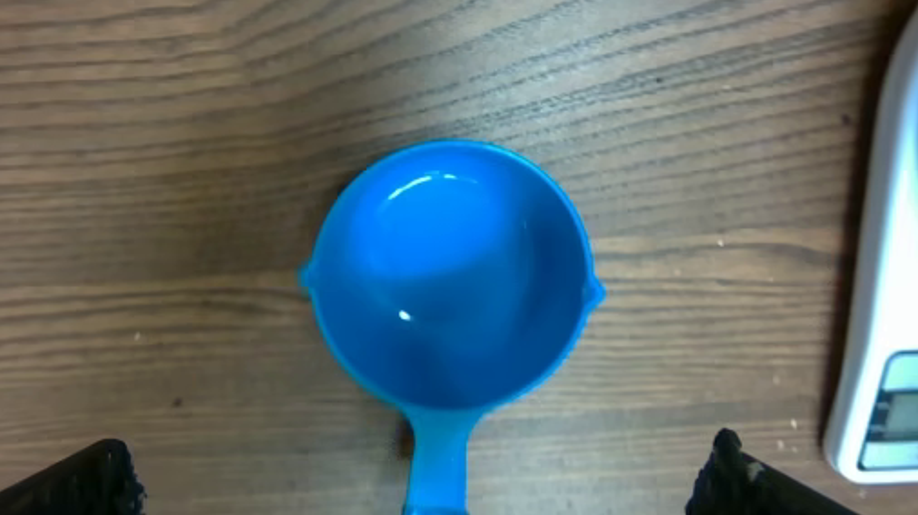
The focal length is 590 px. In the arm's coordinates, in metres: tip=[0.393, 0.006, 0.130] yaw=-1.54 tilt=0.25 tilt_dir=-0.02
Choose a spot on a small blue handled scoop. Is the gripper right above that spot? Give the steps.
Small blue handled scoop: at (450, 281)
Spot straight below the gripper: (419, 282)
Gap right in the image ≈ 0.013 m
Gap up in the image ≈ 0.001 m
Image right, in the arm's axes = (cos(yaw), sin(yaw)) = (cos(-1.54), sin(-1.54)) = (0.031, -1.000)
Image up, in the arm's axes = (-sin(yaw), cos(yaw)) = (1.000, 0.031)
Move = gap right · image right + gap up · image up = 0.013 · (0.031, -1.000) + 0.001 · (1.000, 0.031) = (0.001, -0.013) m
Goal = tip + move = (0.393, 0.006) + (0.001, -0.013) = (0.394, -0.007) m
Distance to move = √(0.001² + (-0.013)²) = 0.013 m
Lined up (within 0.02 m)? 0.013 < 0.02, so yes
